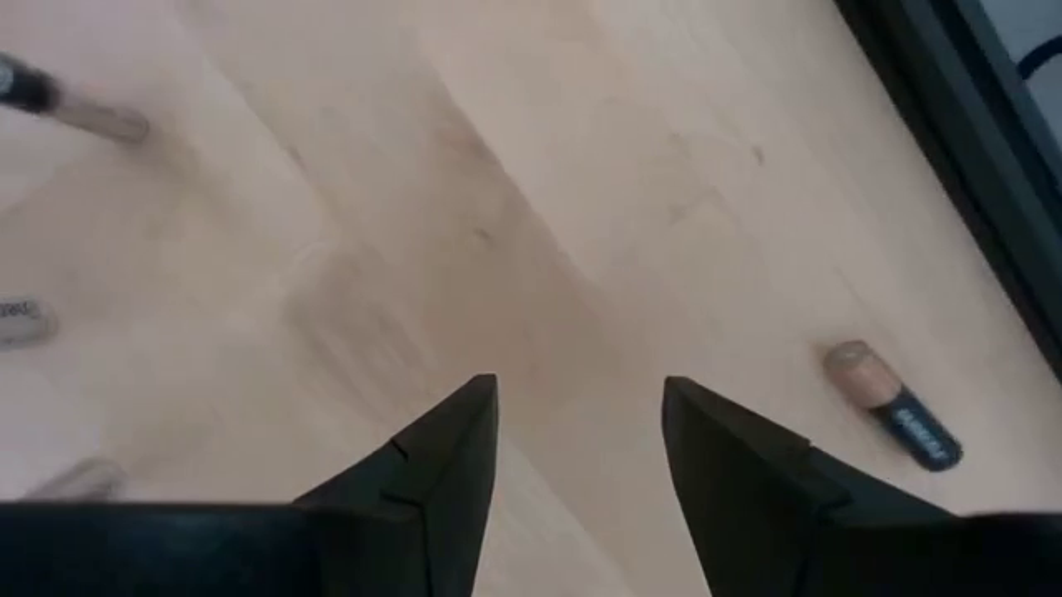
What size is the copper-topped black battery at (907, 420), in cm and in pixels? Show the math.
Actual size ≈ 4.9 cm
Opposite edges: (835, 348), (952, 465)
Size in the image = √((952 - 835)² + (465 - 348)²) = 165 px
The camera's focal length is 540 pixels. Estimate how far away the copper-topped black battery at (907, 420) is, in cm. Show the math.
Depth = focal length × actual size / size in the image = 540 × 4.9 / 165 = 16.0 cm
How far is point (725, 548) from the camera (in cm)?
7.9
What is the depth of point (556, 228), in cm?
16.1
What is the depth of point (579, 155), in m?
0.160
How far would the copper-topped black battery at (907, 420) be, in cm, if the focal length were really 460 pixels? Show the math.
Depth = focal length × actual size / size in the image = 460 × 4.9 / 165 = 13.7 cm
